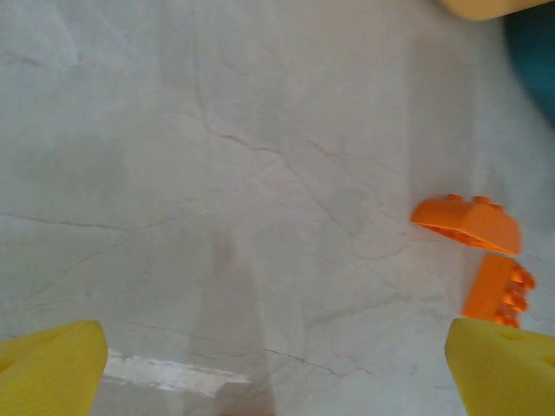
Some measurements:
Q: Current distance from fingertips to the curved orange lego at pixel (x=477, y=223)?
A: 13.7 cm
